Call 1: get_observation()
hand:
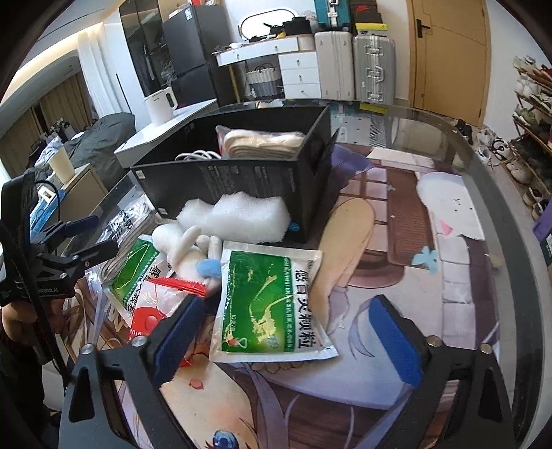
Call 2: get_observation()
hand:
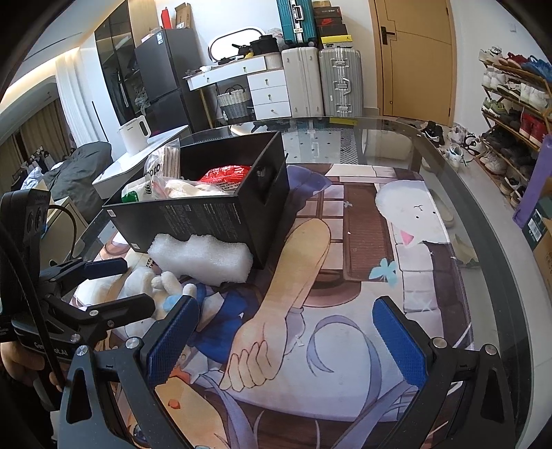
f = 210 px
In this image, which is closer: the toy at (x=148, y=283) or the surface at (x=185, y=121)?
The toy at (x=148, y=283)

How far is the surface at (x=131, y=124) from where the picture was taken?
~889 mm

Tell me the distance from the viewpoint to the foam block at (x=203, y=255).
~143 mm

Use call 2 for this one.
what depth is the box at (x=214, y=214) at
~136 mm

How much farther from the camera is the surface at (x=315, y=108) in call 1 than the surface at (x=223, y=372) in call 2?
64 mm

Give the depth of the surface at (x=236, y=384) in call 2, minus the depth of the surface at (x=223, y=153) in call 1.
-49 mm

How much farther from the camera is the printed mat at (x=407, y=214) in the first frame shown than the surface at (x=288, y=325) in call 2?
34 mm

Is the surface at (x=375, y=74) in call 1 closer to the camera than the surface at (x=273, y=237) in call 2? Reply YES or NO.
NO

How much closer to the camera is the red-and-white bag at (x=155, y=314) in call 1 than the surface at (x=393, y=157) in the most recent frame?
175 mm

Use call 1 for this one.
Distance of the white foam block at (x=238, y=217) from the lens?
~141 mm

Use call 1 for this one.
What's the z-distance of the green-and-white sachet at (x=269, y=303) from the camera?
~116 mm

